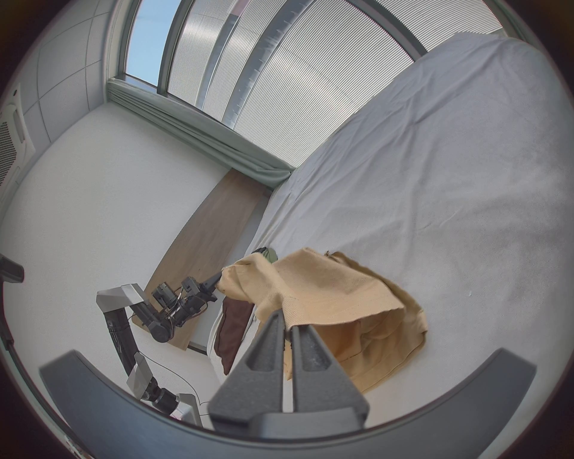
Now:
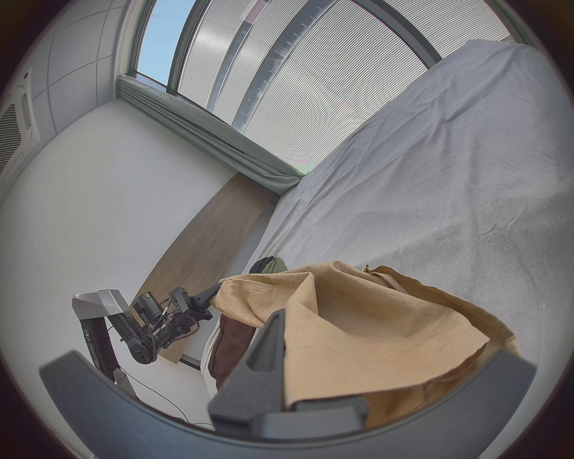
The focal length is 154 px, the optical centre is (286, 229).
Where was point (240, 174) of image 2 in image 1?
[234, 170]
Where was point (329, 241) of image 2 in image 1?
[309, 233]
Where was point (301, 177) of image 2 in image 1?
[292, 170]
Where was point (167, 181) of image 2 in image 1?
[165, 181]
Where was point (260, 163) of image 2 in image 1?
[252, 158]
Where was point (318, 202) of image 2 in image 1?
[304, 196]
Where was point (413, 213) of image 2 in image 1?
[371, 210]
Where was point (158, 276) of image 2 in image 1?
[163, 271]
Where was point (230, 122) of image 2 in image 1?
[221, 115]
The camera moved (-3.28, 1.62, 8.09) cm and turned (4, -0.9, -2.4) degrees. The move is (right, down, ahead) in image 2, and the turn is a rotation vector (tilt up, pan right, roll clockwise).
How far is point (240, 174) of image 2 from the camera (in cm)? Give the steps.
Same point in image 1: (234, 170)
Lens distortion: small
With the camera's turn undone = (234, 170) rotated by (-4, 0.9, 2.4) degrees = (240, 180)
Shift in y = 180 − 174 = 6 px, too small to triangulate
Depth ≈ 136.6 cm
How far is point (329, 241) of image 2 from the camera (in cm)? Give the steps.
Same point in image 1: (309, 233)
Lens distortion: small
With the camera's turn undone = (309, 233) rotated by (-4, 0.9, 2.4) degrees = (311, 245)
Shift in x = 311 − 329 = -18 px
Pixels from centre = 311 − 286 = 25 px
Depth = (focal length × move right − pixels from centre × move ahead) / shift = (154 × (-3.28) − 25 × 8.09) / (-18) = (-505.12 − 202.25) / (-18) = -707.37 / (-18) = 39.3 cm
